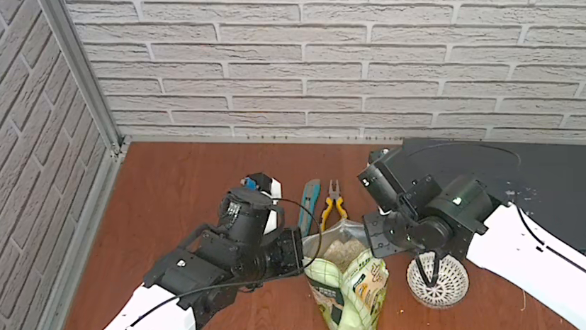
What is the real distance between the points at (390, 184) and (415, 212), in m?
0.045
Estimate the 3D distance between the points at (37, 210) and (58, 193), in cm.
8.7
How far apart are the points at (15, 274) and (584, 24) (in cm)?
116.9
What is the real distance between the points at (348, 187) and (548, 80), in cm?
50.5
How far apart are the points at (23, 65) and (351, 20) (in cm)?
60.9
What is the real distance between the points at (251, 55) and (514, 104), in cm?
60.8
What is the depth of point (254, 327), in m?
0.936
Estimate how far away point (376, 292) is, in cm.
86.2
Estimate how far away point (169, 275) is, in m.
0.543
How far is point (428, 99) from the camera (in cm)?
118.4
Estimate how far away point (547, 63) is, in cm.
111.1
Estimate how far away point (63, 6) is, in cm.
98.8
